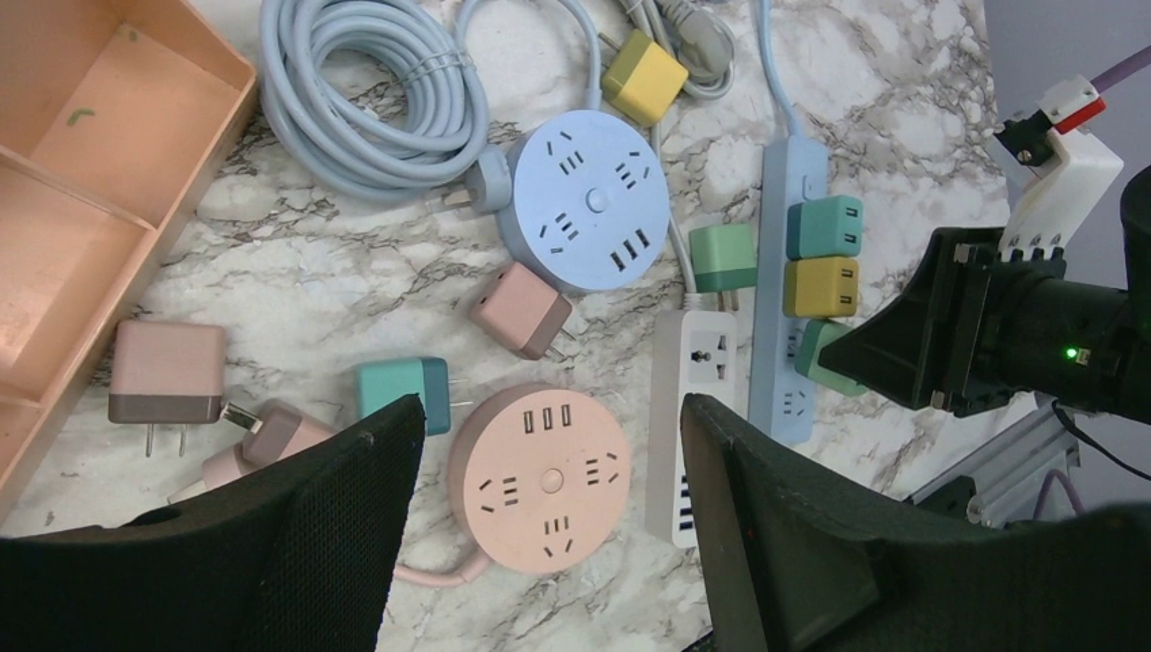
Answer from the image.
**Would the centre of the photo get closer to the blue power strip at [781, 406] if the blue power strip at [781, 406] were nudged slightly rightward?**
no

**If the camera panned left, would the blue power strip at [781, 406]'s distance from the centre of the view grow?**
yes

